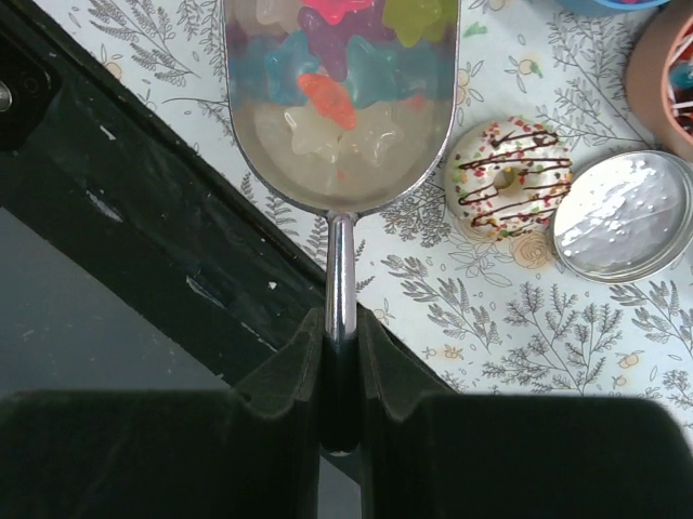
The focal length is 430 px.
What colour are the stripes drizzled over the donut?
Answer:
The stripes are dark brown.
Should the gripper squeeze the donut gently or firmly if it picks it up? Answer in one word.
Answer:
Gently
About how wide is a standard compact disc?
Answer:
About 12 centimetres
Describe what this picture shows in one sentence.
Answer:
A dark gripper holds a metal scoop with colourful star-shaped pieces in it, above a patterned cloth where a decorated donut and a round silver object lie.
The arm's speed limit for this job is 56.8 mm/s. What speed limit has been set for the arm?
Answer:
The arm's speed limit is 56.8 mm/s.
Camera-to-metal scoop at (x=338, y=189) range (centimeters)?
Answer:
13.1cm.
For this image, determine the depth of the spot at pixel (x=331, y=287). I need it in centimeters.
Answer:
11.8cm.
